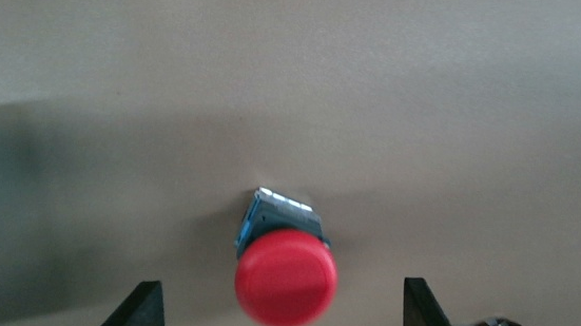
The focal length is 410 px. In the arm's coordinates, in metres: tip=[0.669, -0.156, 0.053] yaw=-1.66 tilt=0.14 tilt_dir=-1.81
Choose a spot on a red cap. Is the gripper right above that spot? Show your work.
Red cap: at (286, 277)
Where the gripper would land: (285, 288)
Gap right in the picture ≈ -0.001 m
Gap up in the picture ≈ 0.008 m
Picture right, in the arm's axes = (cos(yaw), sin(yaw)) = (cos(-1.66), sin(-1.66)) = (-0.089, -0.996)
Picture up, in the arm's axes = (-sin(yaw), cos(yaw)) = (0.996, -0.089)
Move = gap right * picture right + gap up * picture up = -0.001 * (-0.089, -0.996) + 0.008 * (0.996, -0.089) = (0.008, 0.000) m
New position = tip + move = (0.669, -0.156) + (0.008, 0.000) = (0.677, -0.156) m
Length of the move = sqrt(0.008^2 + 0.000^2) = 0.008 m
Lined up (within 0.02 m)? 0.008 < 0.02, so yes
